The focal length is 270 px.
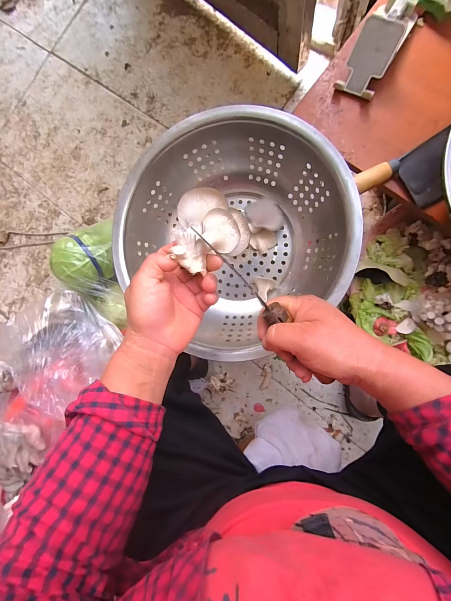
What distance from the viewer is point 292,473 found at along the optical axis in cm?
35.5

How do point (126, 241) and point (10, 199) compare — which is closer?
point (126, 241)

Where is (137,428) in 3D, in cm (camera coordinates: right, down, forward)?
(-8.1, 11.7, 24.3)

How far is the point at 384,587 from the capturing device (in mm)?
163

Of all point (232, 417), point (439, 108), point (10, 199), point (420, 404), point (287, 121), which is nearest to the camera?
point (420, 404)

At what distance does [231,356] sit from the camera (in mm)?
389

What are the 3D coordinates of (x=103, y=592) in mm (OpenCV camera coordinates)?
(-101, 241, 219)

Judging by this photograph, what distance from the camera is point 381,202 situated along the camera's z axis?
2.204 feet

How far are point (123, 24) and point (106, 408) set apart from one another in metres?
1.124

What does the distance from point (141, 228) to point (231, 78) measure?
2.021 ft

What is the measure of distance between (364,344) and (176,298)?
0.195 m

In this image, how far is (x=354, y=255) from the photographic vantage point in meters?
0.351

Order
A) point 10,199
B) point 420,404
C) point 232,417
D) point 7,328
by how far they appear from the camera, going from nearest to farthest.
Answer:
point 420,404
point 7,328
point 232,417
point 10,199

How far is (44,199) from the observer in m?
0.851

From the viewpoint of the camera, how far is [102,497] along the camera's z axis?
224 mm

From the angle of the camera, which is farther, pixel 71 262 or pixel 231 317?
pixel 71 262

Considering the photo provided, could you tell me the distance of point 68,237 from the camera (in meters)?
0.607

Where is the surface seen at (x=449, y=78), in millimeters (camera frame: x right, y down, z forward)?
(349, -345, 414)

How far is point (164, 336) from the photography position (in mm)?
263

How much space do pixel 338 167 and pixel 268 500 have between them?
416 millimetres

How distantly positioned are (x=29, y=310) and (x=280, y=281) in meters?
0.532

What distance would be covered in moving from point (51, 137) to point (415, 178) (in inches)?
40.00
